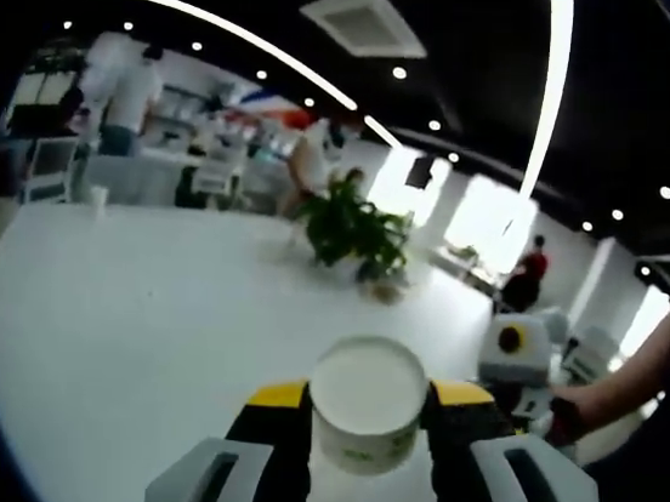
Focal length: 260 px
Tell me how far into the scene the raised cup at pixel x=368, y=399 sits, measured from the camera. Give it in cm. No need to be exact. 9 cm
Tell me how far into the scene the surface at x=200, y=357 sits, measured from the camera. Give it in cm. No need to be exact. 33 cm
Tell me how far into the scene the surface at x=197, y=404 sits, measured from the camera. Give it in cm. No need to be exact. 25 cm
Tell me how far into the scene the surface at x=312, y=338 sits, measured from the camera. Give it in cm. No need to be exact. 50 cm
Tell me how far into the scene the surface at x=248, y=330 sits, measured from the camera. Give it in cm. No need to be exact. 45 cm
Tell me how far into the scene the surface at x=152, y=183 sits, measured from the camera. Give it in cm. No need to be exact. 83 cm
